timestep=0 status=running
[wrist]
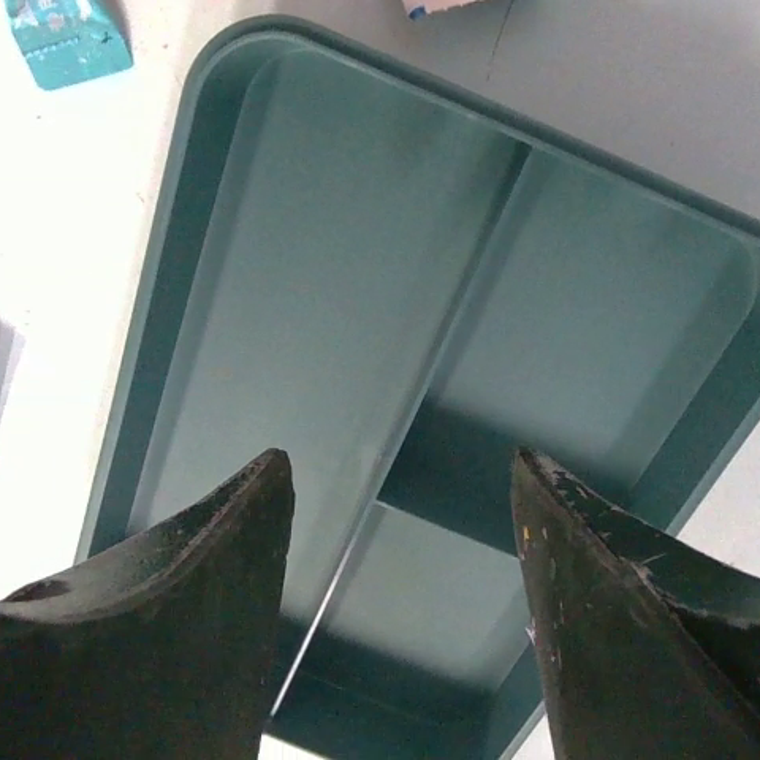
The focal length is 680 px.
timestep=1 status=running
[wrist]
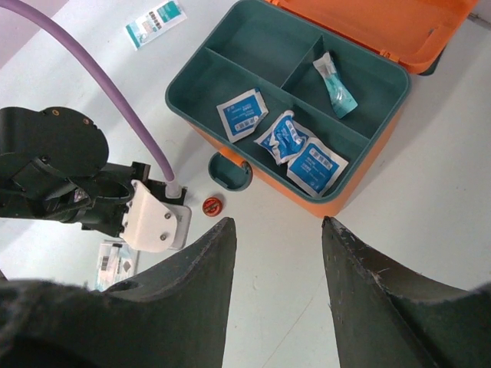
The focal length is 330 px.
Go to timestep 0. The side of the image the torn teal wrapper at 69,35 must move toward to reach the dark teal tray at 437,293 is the right.
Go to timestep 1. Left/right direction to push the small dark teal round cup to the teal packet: right.
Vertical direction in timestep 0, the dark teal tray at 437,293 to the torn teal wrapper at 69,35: up.
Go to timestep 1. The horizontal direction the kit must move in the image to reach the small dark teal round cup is left.
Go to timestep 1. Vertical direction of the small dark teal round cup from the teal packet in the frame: down
